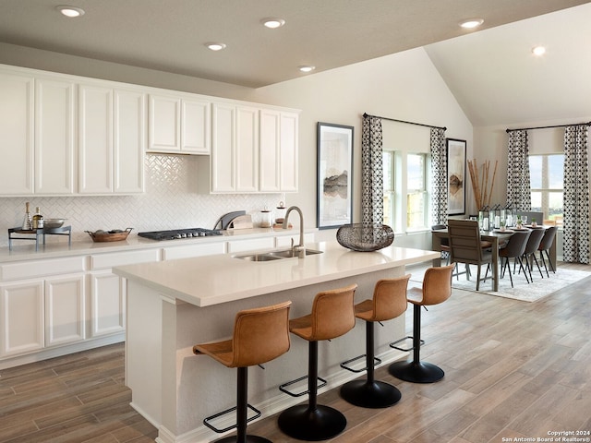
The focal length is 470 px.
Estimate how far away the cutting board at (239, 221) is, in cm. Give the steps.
Endpoints: (229, 225), (252, 223)
True span ≈ 30.6 cm
Span in pixels = sqrt((252 - 229)^2 + (225 - 223)^2) = 23 px
Depth = focal length * true span / span in pixels = 470 * 30.6 / 23 = 625.3 cm
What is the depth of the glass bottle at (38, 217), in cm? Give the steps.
Endpoints: (37, 206), (37, 228)
True span ≈ 19.9 cm
Span in pixels = 228 - 206 = 22 px
Depth = focal length * true span / span in pixels = 470 * 19.9 / 22 = 425.1 cm
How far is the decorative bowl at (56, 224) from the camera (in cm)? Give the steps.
Endpoints: (43, 220), (66, 220)
True span ≈ 20.7 cm
Span in pixels = 66 - 43 = 23 px
Depth = focal length * true span / span in pixels = 470 * 20.7 / 23 = 423.0 cm
